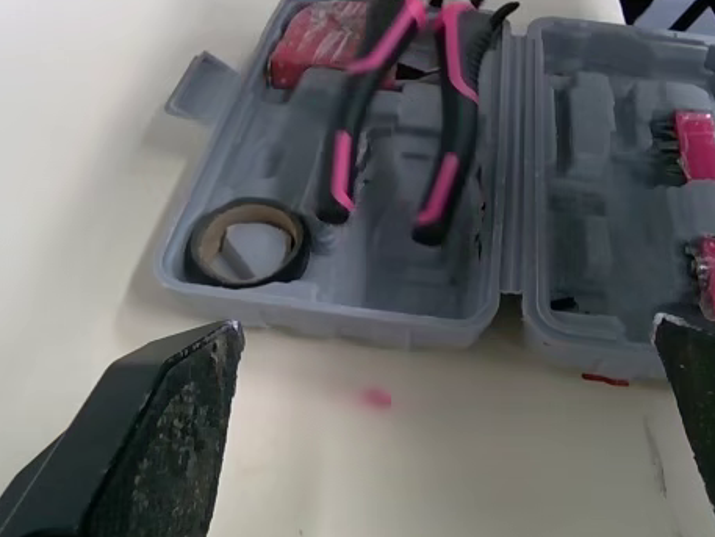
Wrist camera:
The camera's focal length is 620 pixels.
What distance separates the spot at (587,127) from the camera? Roughly is fine. Tell me briefly.
Roughly 0.26 m.
Between the spot at (673,212) and the spot at (384,46), how far is it? Roughly is fine. Answer in a sentence.
That's roughly 0.13 m.
depth from camera for the spot at (704,118)
Roughly is fine. Tell me briefly.
About 0.25 m from the camera.
